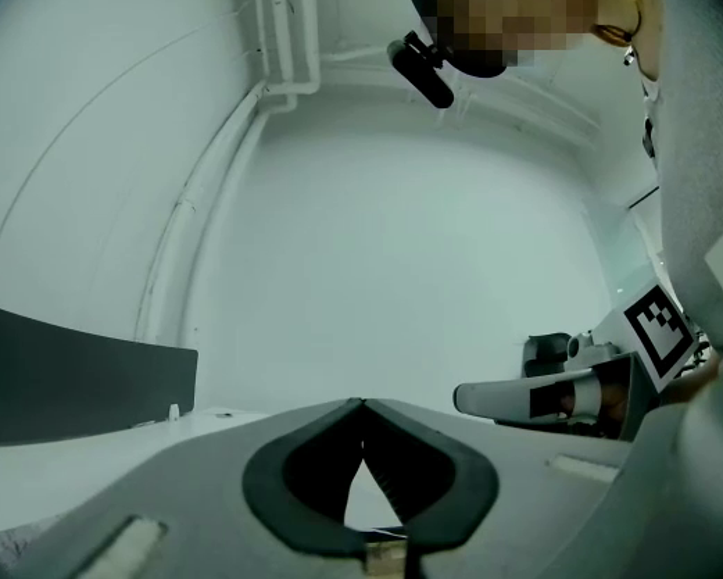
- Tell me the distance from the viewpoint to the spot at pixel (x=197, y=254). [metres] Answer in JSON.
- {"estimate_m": 0.789}
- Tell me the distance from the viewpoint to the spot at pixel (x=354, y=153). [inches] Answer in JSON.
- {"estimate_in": 56.6}
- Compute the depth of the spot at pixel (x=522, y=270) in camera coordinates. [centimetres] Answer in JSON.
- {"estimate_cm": 120.6}
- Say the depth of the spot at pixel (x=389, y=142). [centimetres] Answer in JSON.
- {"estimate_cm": 151.7}
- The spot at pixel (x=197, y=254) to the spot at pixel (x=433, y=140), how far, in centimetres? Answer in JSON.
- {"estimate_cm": 194.3}
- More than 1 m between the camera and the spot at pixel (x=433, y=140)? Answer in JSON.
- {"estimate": true}
